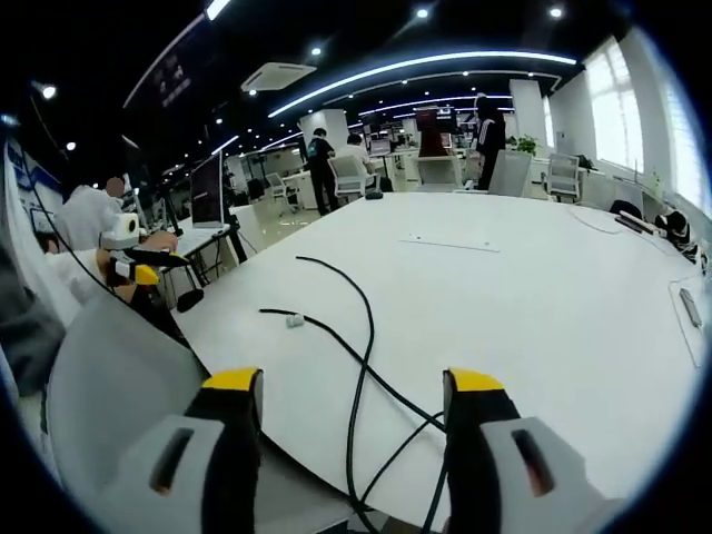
how far point (172, 175) from point (298, 120)
(A) 3.6 m
(B) 2.5 m
Answer:
A
How far off is point (172, 175) from whoever took this picture?
(A) 4.1 m
(B) 6.5 m
Answer:
A
Out of point (307, 72) and point (431, 418), which one is the farther away?
(A) point (431, 418)
(B) point (307, 72)
Answer:
B
What's the camera depth reading for point (316, 250)?
(A) 0.7 m
(B) 0.5 m
(C) 1.6 m
(D) 1.1 m
Answer:
A
From the camera's point of view, is point (342, 75) or point (298, 120) farther away?
(A) point (342, 75)
(B) point (298, 120)
Answer:
B
What's the depth of point (517, 166) in this frame?
(A) 2.4 m
(B) 5.1 m
(C) 1.1 m
Answer:
C
Roughly how far is point (431, 418) from point (517, 166) in the actual scene?
(A) 0.4 m
(B) 0.8 m
(C) 1.5 m
Answer:
C
